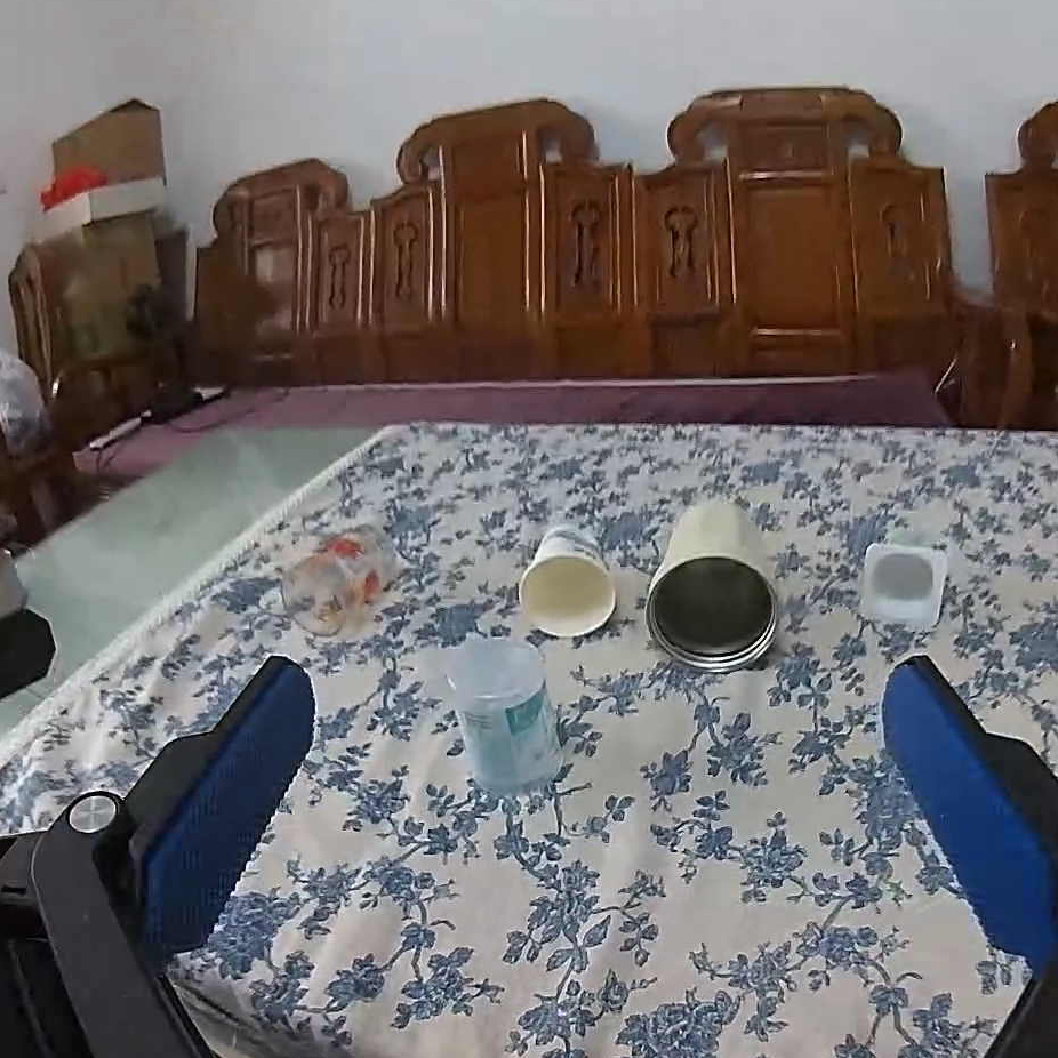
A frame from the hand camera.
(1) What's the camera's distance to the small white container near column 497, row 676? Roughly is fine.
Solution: 37 cm.
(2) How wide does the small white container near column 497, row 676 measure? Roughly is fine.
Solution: 5 cm.
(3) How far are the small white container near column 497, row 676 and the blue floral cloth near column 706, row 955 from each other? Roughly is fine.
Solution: 19 cm.
